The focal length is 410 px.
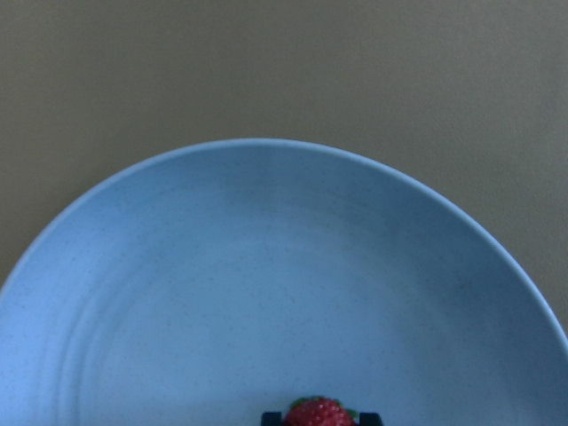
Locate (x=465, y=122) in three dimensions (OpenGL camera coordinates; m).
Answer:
(0.071, 0.035, -0.161)

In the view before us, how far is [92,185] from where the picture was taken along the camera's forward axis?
0.18 metres

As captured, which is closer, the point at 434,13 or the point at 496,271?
the point at 496,271

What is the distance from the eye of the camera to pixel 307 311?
16.5cm

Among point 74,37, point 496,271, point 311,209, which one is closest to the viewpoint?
point 496,271

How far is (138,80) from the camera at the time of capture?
18.2 centimetres

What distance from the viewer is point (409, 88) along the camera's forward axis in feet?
0.54

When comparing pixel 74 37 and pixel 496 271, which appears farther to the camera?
pixel 74 37

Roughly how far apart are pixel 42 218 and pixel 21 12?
0.10m

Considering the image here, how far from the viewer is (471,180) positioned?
160 mm

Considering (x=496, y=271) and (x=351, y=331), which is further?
(x=351, y=331)

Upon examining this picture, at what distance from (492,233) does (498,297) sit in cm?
2.9

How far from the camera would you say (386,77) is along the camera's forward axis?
166 mm

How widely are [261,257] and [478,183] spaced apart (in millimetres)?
91

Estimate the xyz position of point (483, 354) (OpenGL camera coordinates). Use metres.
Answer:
(0.071, -0.051, -0.147)

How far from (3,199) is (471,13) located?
0.720 feet

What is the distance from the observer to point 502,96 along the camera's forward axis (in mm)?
159

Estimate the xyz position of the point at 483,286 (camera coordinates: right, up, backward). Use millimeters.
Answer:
(69, -26, -143)

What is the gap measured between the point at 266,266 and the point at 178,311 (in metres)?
0.04

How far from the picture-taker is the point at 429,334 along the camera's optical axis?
0.16 metres

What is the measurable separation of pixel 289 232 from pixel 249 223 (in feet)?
0.05

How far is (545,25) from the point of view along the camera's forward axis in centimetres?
15.8

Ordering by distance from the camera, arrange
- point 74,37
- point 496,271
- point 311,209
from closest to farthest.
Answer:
point 496,271
point 311,209
point 74,37
